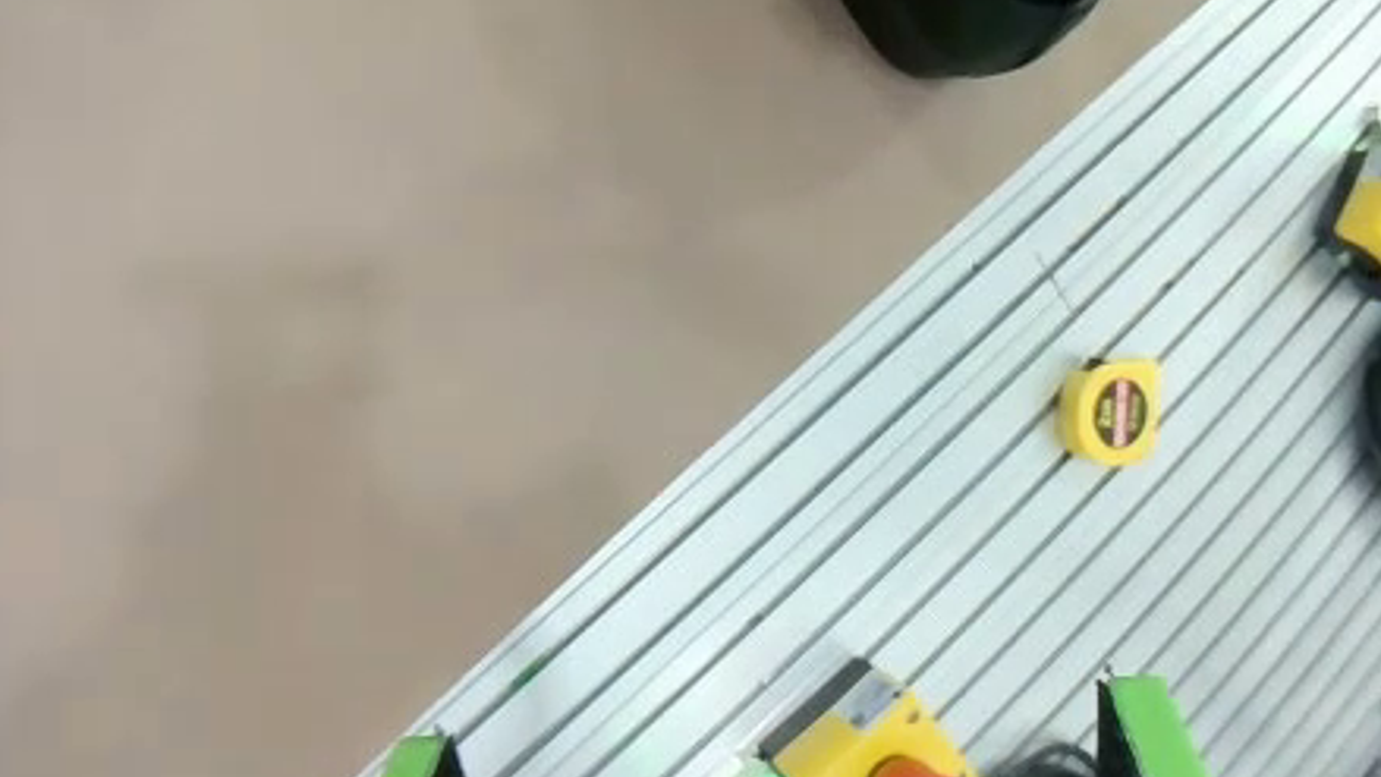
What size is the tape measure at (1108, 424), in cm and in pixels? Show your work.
Actual span ≈ 5.6 cm
Opposite edges: (1108, 363), (1108, 463)
Apparent span = 463 − 363 = 100 px
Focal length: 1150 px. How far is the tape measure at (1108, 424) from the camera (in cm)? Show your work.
Depth = focal length × actual span / apparent span = 1150 × 5.6 / 100 = 64.4 cm
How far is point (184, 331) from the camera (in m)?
0.32
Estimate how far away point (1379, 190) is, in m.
0.66
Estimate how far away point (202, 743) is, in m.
0.34
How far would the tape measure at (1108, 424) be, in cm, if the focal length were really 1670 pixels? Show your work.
Depth = focal length × actual span / apparent span = 1670 × 5.6 / 100 = 93.5 cm
